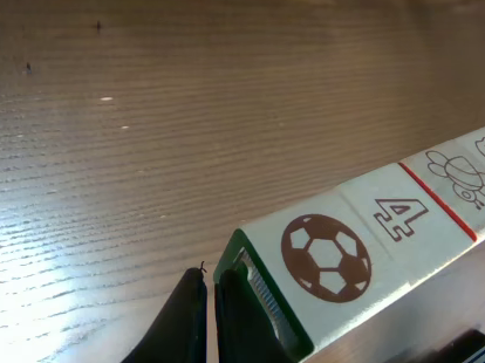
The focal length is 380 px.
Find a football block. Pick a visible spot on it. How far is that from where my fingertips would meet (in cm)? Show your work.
Where the fingertips would meet: pixel (209, 288), depth ~ 9.5 cm
Football block: pixel (333, 257), depth ~ 8.6 cm
Ahead = object depth - fingertip depth = 8.6 - 9.5 = -0.9 cm
Right of the fingertips ~ 2.8 cm
Down from the fingertips ~ -1.0 cm
Distance = sqrt(ahead**2 + right**2 + down**2) = sqrt((-0.9)**2 + 2.8**2 + (-1.0)**2) = 3.1 cm
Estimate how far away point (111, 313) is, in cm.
22.2
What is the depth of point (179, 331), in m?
0.063
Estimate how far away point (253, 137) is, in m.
0.247
